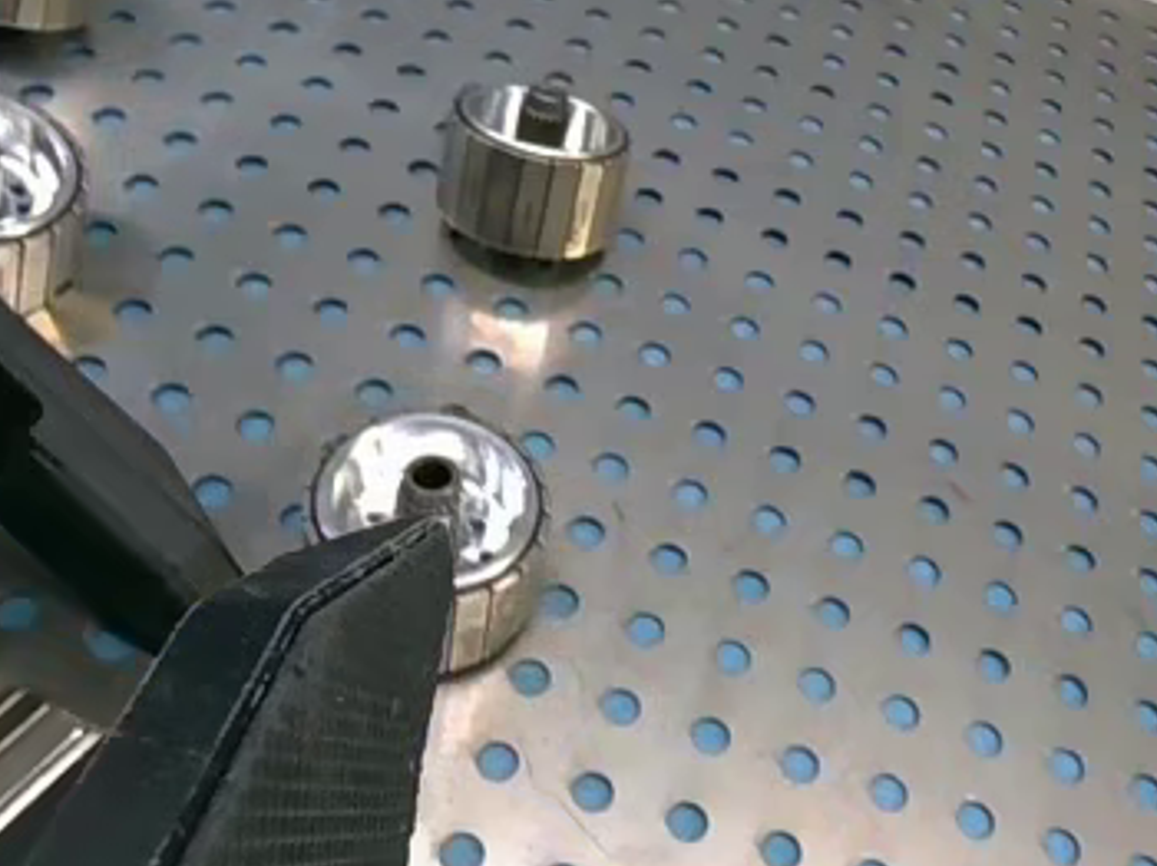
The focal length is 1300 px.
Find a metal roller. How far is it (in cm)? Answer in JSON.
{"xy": [530, 173], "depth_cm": 24.3}
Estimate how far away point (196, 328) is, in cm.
23.4
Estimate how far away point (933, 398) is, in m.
0.272
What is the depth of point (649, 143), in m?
0.300
